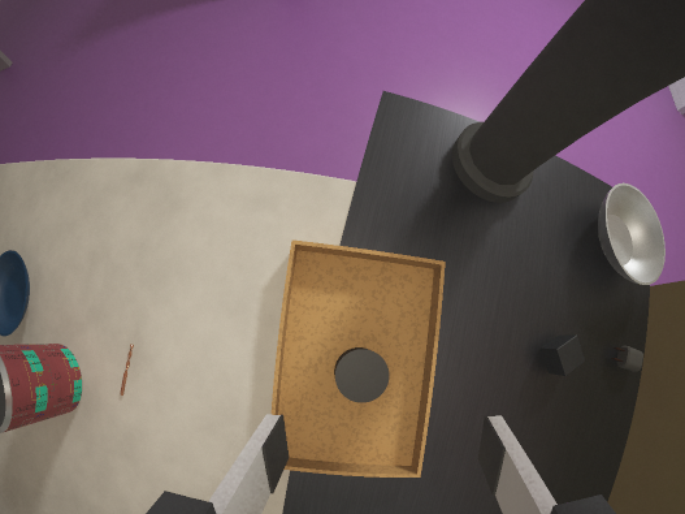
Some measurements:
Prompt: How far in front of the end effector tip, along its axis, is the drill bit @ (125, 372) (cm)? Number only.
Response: 10

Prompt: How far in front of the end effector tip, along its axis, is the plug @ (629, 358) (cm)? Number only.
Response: 18

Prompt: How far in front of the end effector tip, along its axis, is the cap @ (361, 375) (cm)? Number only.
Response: 12

